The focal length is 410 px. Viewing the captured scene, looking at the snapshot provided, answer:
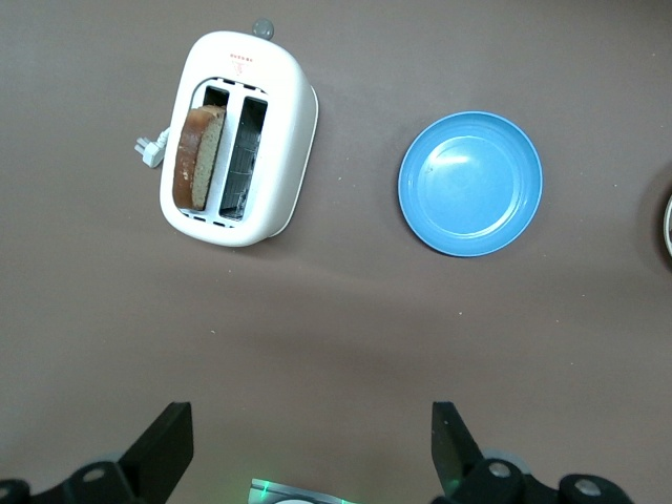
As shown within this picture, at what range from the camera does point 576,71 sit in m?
0.55

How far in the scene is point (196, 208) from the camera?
0.42m

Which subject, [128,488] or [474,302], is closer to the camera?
[128,488]

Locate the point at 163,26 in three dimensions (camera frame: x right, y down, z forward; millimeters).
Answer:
(-244, -318, 559)

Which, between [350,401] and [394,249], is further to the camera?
[350,401]

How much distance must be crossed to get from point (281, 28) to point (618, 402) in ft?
2.46

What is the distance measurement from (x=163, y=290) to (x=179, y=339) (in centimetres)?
8.2

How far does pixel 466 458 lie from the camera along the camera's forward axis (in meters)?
0.11

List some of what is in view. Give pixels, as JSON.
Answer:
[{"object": "toaster", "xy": [252, 147]}]

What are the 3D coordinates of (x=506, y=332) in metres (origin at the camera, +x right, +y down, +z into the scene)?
(0.253, 0.115, 0.615)

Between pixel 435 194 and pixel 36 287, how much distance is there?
62.5 centimetres

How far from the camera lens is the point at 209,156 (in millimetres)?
414

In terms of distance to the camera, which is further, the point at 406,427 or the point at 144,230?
the point at 406,427

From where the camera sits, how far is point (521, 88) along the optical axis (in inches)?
21.91

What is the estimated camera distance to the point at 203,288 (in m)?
0.62

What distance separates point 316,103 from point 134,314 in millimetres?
421

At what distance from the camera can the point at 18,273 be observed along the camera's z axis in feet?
2.05

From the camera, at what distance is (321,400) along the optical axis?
64.4cm
